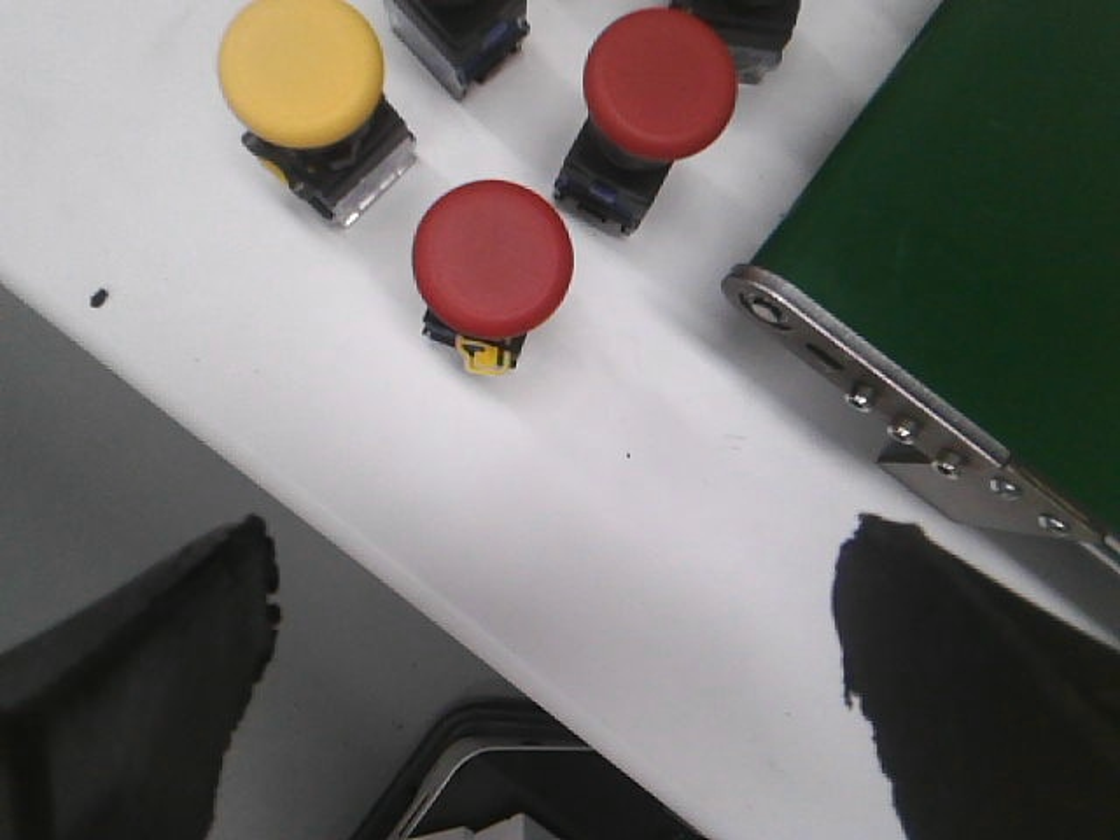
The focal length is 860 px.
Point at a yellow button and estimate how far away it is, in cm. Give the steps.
Position in the image: (301, 65)
Endpoints: (219, 74), (382, 74)
Span in pixels = 382 − 219 = 163 px
Physical span ≈ 3.7 cm
Depth = focal length × physical span / span in pixels = 860 × 3.7 / 163 = 19.5 cm
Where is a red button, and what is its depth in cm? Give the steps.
Position in the image: (492, 245)
Endpoints: (413, 259), (573, 259)
Span in pixels = 573 − 413 = 160 px
Physical span ≈ 3.8 cm
Depth = focal length × physical span / span in pixels = 860 × 3.8 / 160 = 20.4 cm
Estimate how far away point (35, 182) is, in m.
0.264
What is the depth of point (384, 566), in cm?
26.6
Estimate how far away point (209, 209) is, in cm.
26.9
